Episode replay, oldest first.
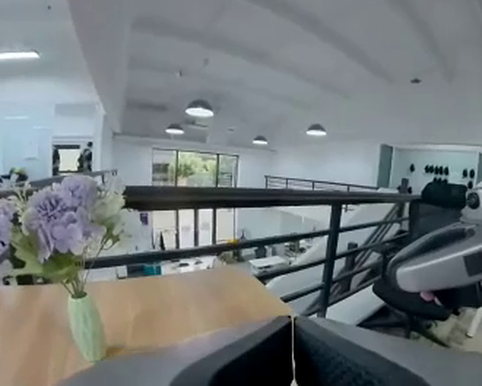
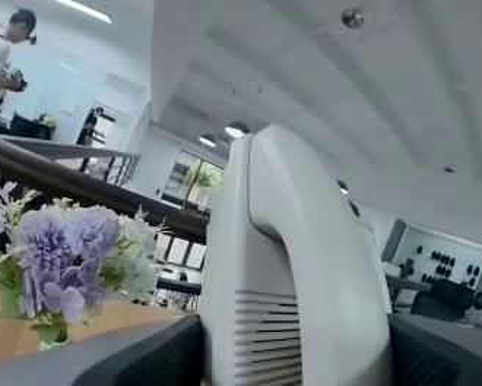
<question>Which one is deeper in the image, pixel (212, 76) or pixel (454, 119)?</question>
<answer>pixel (212, 76)</answer>
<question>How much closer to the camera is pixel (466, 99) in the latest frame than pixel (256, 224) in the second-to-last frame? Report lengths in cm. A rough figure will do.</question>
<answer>459</answer>
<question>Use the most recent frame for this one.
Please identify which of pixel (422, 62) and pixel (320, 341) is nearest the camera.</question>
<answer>pixel (320, 341)</answer>
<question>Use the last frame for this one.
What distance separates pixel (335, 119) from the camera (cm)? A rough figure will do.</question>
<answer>422</answer>
